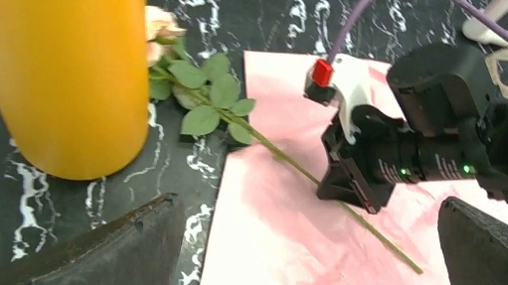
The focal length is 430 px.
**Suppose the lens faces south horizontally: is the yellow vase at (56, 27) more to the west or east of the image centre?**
East.

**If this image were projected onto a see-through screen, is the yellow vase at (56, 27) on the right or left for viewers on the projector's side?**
Left.

